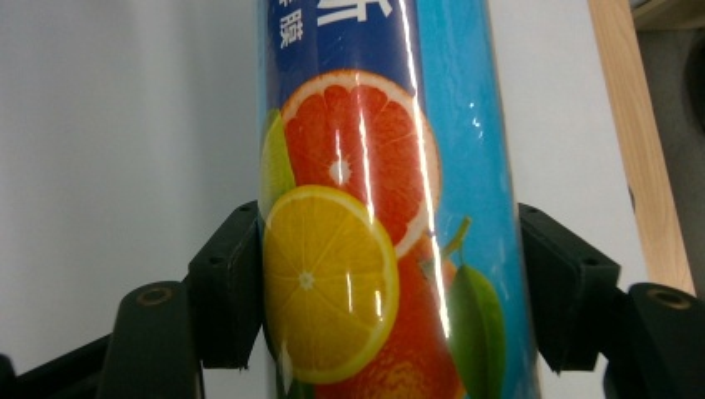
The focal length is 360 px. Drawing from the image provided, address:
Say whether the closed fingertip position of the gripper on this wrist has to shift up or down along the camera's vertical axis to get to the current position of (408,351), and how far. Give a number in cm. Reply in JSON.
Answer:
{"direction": "down", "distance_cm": 1.9}

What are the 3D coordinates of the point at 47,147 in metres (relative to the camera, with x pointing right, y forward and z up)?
(-0.158, 0.186, 0.027)

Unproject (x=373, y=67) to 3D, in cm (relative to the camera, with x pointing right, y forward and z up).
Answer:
(0.4, 7.2, 2.6)

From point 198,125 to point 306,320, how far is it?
0.178 meters

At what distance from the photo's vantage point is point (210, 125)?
213 mm

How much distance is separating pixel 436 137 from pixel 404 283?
2.9 centimetres

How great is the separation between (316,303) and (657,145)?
0.462m

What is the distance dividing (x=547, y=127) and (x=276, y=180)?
0.969 ft

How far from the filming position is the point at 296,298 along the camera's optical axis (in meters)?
0.069

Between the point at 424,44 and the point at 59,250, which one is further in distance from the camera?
the point at 59,250

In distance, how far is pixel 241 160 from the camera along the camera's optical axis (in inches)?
8.56

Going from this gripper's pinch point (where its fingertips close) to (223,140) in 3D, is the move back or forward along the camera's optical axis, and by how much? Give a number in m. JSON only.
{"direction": "forward", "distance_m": 0.103}

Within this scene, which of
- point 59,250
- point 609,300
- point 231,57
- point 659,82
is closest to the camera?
point 609,300

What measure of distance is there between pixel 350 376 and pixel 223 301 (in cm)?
2.6

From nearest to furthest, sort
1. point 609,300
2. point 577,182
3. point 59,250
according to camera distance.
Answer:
point 609,300, point 59,250, point 577,182

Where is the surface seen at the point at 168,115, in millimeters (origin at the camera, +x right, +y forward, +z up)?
(-105, 207, 48)

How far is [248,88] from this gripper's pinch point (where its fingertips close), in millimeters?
153

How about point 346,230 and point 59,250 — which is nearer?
point 346,230

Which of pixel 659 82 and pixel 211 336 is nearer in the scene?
pixel 211 336

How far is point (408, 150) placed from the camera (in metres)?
0.069

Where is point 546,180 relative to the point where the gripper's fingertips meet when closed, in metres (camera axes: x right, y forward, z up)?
(0.151, 0.183, 0.022)

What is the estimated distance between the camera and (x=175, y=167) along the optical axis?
20.5 cm

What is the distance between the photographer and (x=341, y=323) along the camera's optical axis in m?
0.064

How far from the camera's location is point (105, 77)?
19.9cm

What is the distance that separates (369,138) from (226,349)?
0.049 meters

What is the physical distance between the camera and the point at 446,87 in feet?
0.239

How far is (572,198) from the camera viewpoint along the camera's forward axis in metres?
0.303
